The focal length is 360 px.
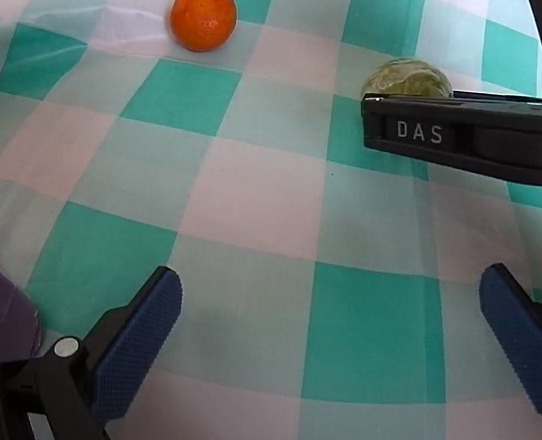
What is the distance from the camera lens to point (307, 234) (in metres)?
0.155

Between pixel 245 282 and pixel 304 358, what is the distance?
0.037 m

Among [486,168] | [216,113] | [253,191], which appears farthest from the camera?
[216,113]

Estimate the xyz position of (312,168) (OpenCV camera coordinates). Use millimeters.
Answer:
(20, -25, 176)

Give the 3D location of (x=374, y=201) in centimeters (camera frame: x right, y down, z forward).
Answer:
(4.9, -0.8, 16.9)

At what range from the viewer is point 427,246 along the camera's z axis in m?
0.157

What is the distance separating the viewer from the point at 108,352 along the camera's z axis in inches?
3.04

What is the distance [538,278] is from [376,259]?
0.308 ft

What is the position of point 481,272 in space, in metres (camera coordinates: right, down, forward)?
(0.099, 0.028, 0.152)

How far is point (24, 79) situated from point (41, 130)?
5.5 centimetres

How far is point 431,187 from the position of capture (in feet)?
0.583

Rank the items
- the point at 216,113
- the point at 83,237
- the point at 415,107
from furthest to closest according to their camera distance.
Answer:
the point at 216,113 → the point at 83,237 → the point at 415,107

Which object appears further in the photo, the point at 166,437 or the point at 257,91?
the point at 257,91

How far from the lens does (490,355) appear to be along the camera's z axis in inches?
5.06

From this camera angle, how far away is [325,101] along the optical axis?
205 millimetres

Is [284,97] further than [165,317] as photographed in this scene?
Yes

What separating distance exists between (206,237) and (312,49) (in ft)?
0.515

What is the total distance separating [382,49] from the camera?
0.766 ft

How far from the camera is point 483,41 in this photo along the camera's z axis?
8.77 inches

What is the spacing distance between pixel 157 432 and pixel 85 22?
233 mm

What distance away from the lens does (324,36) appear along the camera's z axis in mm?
234

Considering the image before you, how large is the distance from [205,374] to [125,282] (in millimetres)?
46

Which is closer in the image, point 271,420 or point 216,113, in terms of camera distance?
point 271,420
